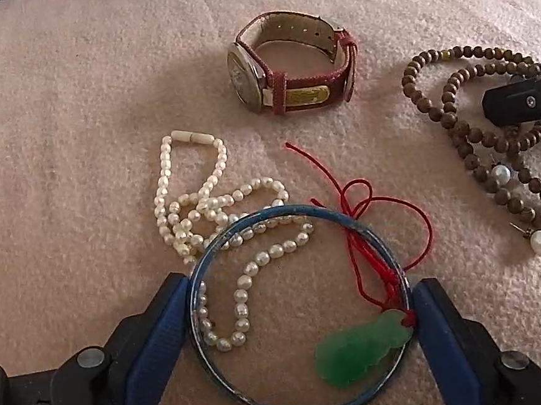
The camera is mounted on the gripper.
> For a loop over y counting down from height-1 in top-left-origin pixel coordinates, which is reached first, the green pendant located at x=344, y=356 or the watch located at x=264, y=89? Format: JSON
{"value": "the green pendant"}
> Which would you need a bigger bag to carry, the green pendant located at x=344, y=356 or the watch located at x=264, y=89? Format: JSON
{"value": "the watch"}
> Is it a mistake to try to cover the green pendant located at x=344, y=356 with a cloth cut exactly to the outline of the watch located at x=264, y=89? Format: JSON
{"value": "no"}
